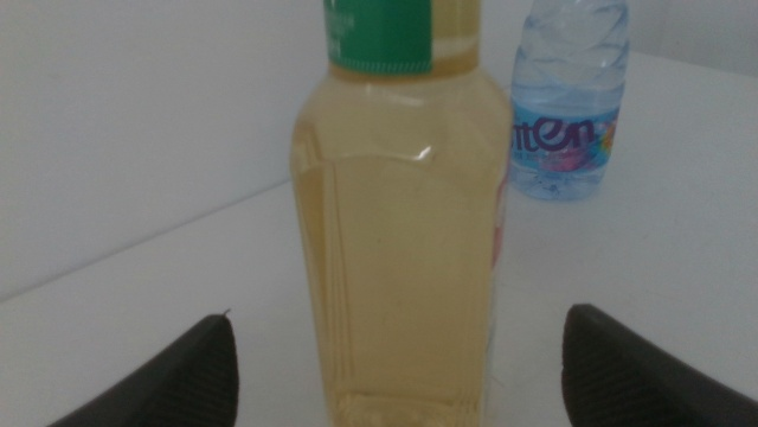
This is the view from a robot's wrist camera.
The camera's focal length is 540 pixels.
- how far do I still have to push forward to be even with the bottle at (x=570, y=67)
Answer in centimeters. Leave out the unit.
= 20.4
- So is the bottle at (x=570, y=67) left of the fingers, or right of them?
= right
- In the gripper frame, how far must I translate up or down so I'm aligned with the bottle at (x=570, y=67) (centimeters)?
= up by 4.2
